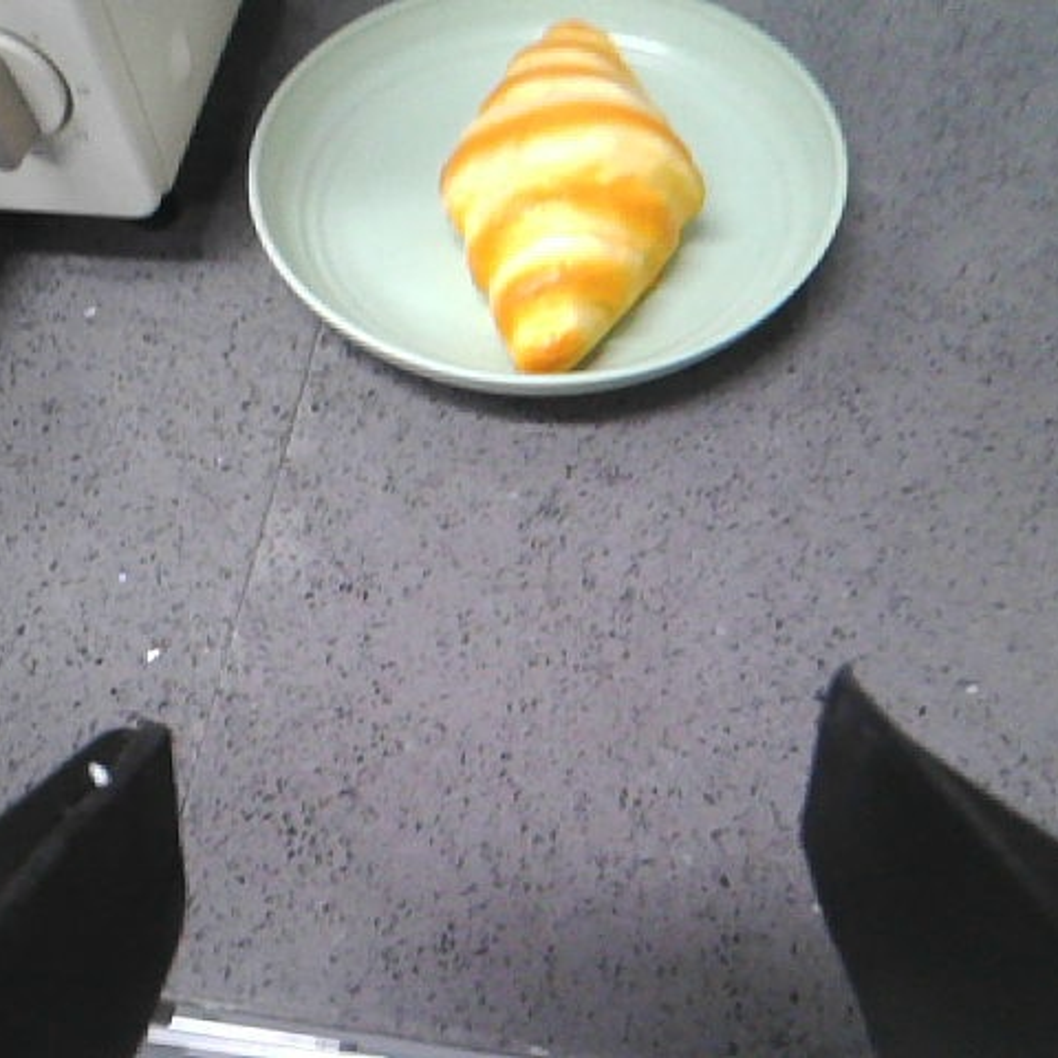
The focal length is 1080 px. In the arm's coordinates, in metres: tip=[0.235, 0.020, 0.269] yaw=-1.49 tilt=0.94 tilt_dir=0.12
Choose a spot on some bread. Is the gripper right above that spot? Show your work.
Bread: at (571, 186)
Spot straight below the gripper: (532, 1023)
Error right in the image ≈ 0.023 m
Error up in the image ≈ 0.221 m
Image right, in the arm's axes = (cos(yaw), sin(yaw)) = (cos(-1.49), sin(-1.49)) = (0.081, -0.997)
Image up, in the arm's axes = (-sin(yaw), cos(yaw)) = (0.997, 0.081)
Move = error right · image right + error up · image up = 0.023 · (0.081, -0.997) + 0.221 · (0.997, 0.081) = (0.222, -0.005) m
Target = tip + move = (0.235, 0.020) + (0.222, -0.005) = (0.457, 0.015) m
Length of the move = √(0.222² + (-0.005)²) = 0.222 m
Lined up (within 0.02 m)? 0.222 ≥ 0.02, so no
